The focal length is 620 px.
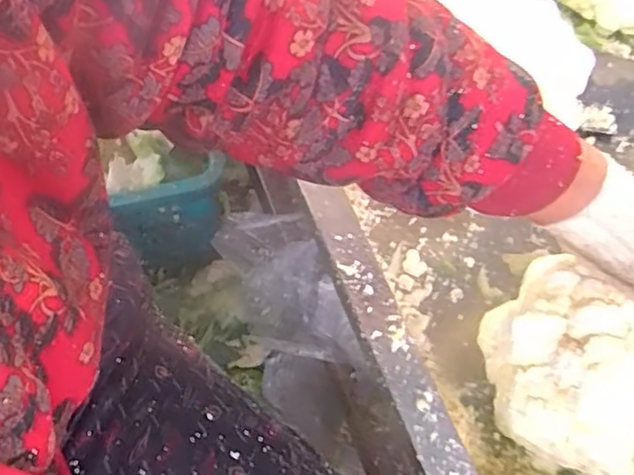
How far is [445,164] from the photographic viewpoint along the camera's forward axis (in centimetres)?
34.7

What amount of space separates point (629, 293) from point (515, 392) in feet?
0.298

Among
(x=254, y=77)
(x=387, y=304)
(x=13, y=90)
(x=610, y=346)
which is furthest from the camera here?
(x=387, y=304)

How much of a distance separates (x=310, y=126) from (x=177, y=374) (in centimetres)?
18.4

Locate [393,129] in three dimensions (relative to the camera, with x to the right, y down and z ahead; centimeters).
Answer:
(3.6, -5.4, 32.6)

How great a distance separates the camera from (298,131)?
313 mm

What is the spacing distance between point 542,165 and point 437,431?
0.184 meters

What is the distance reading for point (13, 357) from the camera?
0.196 m

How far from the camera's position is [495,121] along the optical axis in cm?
34.4

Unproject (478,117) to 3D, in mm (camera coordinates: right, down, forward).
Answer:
(78, -61, 336)

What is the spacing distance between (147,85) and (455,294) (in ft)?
1.248

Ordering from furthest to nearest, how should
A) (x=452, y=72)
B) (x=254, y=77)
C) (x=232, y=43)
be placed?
(x=452, y=72) → (x=254, y=77) → (x=232, y=43)

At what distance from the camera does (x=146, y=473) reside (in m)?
0.351

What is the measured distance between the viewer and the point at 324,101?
30.4 cm

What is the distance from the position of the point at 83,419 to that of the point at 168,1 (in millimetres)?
253

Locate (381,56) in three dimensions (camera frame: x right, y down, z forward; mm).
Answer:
(27, -84, 300)

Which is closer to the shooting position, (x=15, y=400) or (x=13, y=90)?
(x=13, y=90)

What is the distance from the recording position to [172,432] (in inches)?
14.35

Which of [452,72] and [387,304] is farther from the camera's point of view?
[387,304]

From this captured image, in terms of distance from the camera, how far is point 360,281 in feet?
1.559

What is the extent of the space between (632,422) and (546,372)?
51mm

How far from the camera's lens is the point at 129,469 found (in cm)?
35.1

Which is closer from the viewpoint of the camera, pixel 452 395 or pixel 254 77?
pixel 254 77
